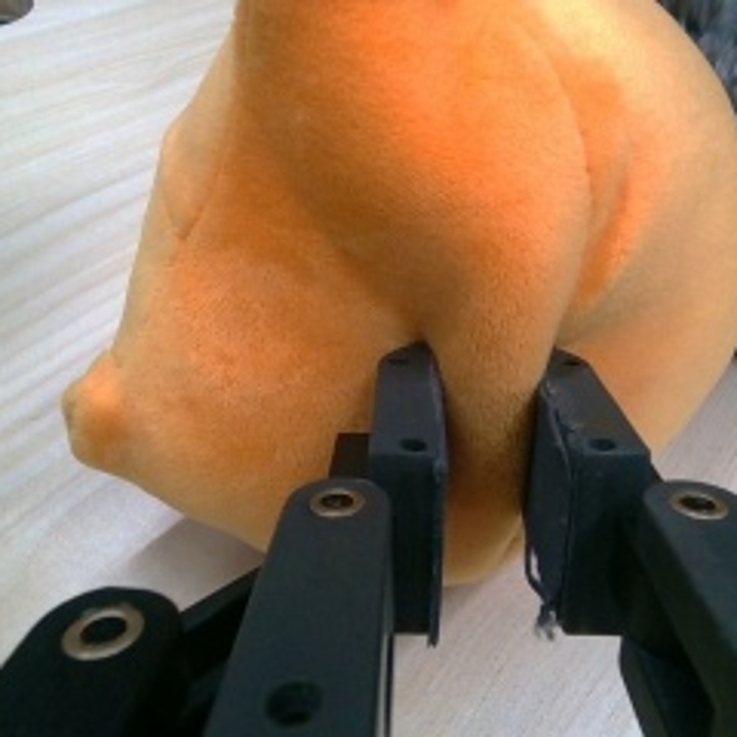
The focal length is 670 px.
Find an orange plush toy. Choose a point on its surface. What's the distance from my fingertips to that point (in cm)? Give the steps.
Where the fingertips would meet: pixel (477, 413), depth ≈ 11.4 cm
Orange plush toy: pixel (456, 170), depth ≈ 10.0 cm
Ahead = object depth - fingertip depth = 10.0 - 11.4 = -1.4 cm
Right of the fingertips ≈ -0.4 cm
Down from the fingertips ≈ -3.7 cm
Straight-line distance = sqrt(ahead^2 + right^2 + down^2) = sqrt((-1.4)^2 + (-0.4)^2 + (-3.7)^2) = 4.0 cm
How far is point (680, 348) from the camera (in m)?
0.120
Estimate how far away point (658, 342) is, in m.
0.117
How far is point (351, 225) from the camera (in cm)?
9.8
